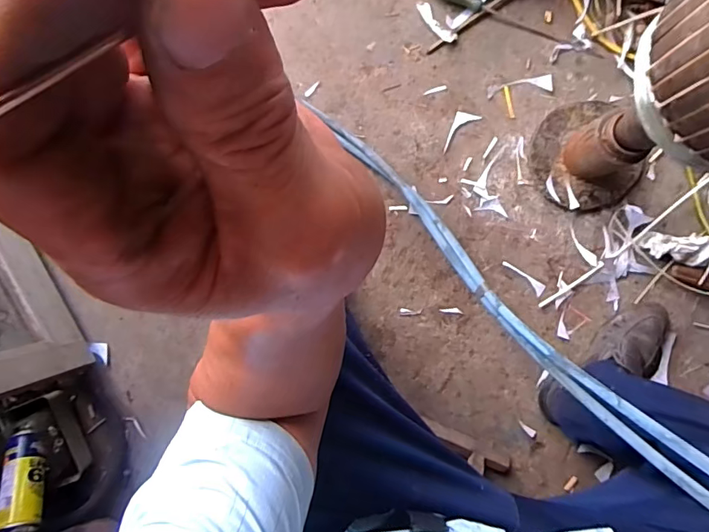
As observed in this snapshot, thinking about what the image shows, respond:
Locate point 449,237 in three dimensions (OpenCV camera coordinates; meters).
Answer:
(0.167, -0.050, 0.824)

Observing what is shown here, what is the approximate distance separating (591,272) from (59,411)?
104.0 centimetres

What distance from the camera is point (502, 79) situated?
893 millimetres

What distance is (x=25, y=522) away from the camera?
2.500 feet

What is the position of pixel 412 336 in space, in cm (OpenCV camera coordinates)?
(11.0, 13.6, 89.9)

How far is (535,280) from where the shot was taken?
89.1 cm

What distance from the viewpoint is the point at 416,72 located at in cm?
89.8

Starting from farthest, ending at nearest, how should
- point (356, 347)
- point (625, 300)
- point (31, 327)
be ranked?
point (625, 300) → point (31, 327) → point (356, 347)

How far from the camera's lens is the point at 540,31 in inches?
35.17

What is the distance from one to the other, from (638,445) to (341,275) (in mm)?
586

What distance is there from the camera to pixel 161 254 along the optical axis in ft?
0.32

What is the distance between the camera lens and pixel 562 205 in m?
0.89

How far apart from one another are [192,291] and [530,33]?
97.6 centimetres

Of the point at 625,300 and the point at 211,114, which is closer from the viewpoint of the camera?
the point at 211,114

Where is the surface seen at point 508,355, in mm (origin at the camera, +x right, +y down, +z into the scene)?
(292, 170, 894)

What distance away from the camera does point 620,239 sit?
0.88 metres

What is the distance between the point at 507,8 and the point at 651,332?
64.9 centimetres

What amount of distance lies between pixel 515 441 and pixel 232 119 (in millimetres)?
941

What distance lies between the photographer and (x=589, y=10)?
882 millimetres

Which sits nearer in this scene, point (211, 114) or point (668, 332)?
point (211, 114)

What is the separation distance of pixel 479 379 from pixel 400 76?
597 mm

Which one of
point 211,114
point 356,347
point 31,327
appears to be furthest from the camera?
point 31,327

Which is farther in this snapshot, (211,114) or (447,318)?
(447,318)
